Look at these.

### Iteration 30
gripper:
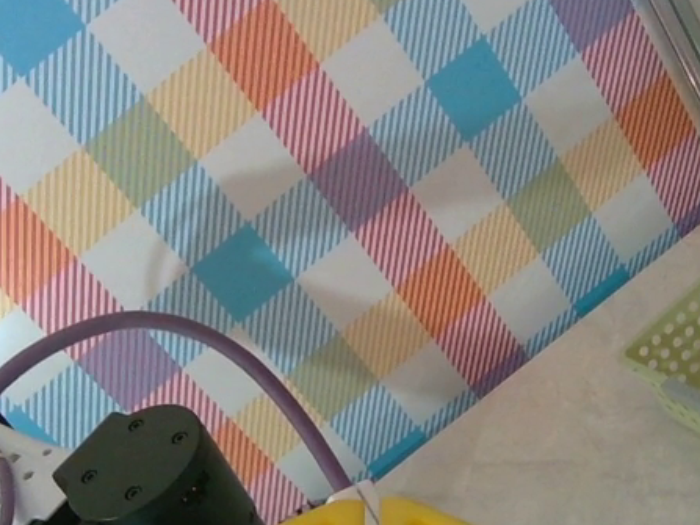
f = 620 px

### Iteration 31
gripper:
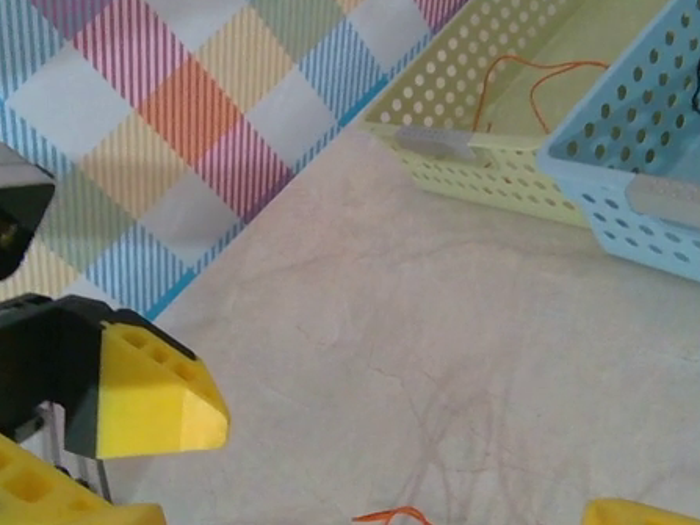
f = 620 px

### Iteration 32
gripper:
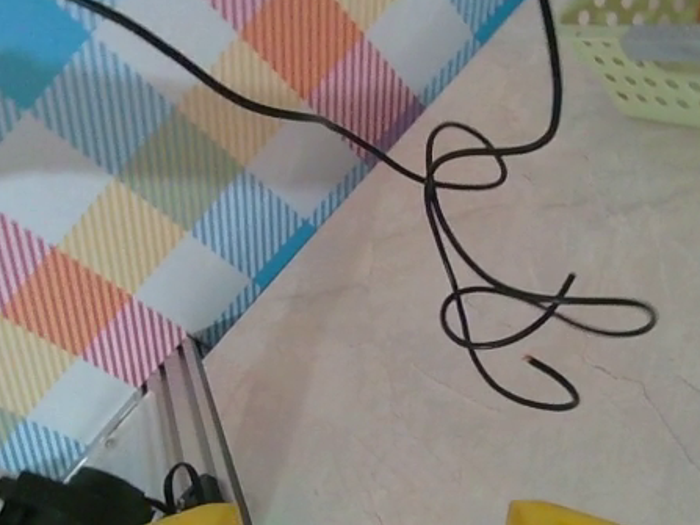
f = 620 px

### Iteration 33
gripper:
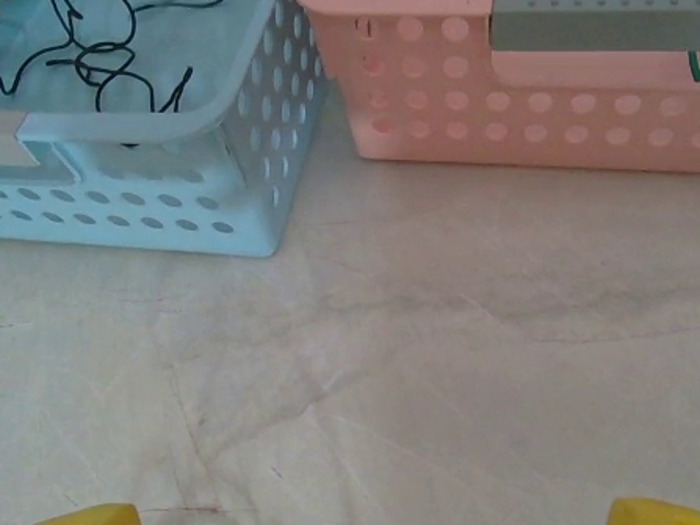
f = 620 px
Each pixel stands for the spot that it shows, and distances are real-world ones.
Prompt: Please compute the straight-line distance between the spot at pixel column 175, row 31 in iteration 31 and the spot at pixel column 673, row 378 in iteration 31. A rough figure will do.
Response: 0.60m

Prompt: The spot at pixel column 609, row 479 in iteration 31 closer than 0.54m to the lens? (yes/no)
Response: Yes

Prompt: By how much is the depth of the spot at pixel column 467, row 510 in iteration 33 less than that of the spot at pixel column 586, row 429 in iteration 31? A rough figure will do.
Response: 0.11m

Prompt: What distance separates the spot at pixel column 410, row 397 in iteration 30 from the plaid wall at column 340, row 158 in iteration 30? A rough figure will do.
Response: 0.32m

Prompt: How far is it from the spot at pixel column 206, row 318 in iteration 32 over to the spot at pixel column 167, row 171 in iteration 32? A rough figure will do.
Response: 0.17m

